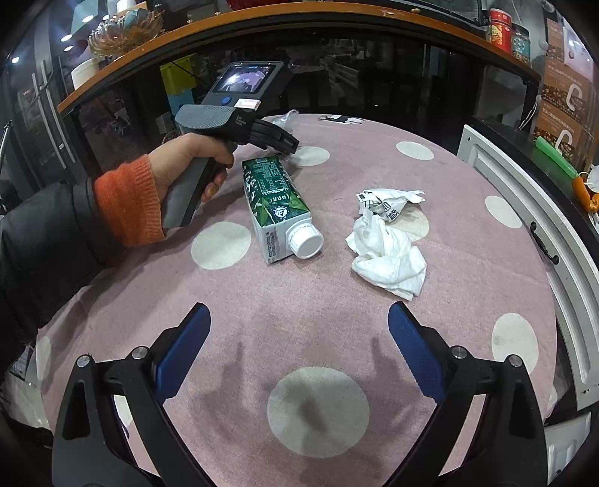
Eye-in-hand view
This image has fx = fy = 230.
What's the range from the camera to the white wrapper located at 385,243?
The white wrapper located at 385,243 lies at roughly 18.8 cm from the camera.
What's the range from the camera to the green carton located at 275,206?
The green carton located at 275,206 lies at roughly 18.7 cm from the camera.
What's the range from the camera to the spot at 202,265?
The spot at 202,265 lies at roughly 21.6 cm from the camera.
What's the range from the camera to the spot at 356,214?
The spot at 356,214 lies at roughly 24.7 cm from the camera.
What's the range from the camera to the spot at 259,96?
The spot at 259,96 lies at roughly 18.9 cm from the camera.
